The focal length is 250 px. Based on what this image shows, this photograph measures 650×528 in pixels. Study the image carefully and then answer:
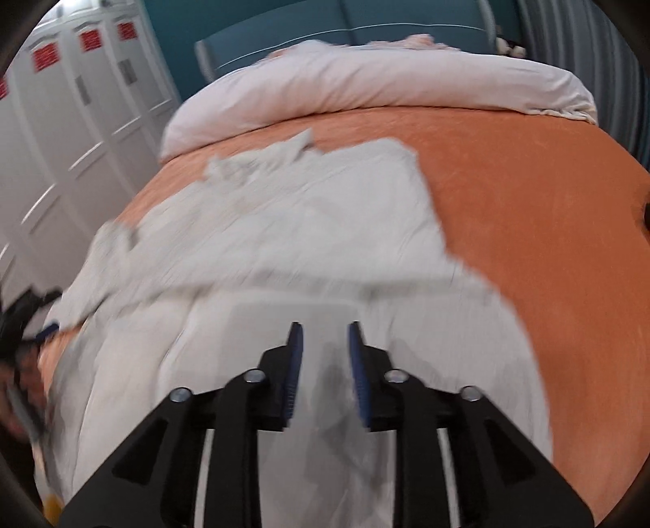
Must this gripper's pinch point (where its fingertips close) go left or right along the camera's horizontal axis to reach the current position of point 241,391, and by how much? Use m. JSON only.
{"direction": "left", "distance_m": 0.028}

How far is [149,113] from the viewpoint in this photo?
118.9 cm

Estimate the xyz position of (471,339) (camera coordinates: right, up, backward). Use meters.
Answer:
(0.089, -0.046, -0.129)

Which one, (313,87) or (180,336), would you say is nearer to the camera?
(180,336)

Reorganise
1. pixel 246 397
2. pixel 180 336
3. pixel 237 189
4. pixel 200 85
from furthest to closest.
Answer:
pixel 200 85
pixel 237 189
pixel 180 336
pixel 246 397

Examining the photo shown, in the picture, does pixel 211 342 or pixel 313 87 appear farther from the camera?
pixel 313 87

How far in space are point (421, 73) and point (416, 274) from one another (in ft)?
2.004

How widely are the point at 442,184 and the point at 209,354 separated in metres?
0.314

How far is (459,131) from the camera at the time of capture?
393mm

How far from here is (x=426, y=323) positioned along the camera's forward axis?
14.6 cm

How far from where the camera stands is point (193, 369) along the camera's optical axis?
14.9 centimetres

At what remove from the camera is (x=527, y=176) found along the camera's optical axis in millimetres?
261

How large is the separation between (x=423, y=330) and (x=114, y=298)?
38.1 centimetres

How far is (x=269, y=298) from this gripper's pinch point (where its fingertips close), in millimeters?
66

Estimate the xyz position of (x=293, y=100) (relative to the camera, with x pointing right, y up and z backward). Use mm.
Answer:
(-94, 481, -614)

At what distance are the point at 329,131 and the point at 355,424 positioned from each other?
551 mm

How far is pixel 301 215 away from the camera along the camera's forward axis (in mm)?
262

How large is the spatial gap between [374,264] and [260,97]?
27.57 inches

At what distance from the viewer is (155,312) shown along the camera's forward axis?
0.663 ft

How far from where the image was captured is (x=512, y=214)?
0.222 m

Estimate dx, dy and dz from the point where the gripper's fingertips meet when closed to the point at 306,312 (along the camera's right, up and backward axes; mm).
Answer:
(-14, 4, -37)

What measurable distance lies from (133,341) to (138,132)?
5.596 feet

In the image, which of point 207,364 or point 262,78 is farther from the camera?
point 262,78

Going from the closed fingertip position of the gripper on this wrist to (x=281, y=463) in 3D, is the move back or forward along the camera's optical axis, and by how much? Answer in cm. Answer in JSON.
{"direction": "back", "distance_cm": 2.7}

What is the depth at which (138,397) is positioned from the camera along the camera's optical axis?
0.134 meters

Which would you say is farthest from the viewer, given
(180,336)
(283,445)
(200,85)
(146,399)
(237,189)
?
(200,85)

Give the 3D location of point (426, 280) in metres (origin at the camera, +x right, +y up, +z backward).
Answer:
(0.073, -0.011, -0.171)
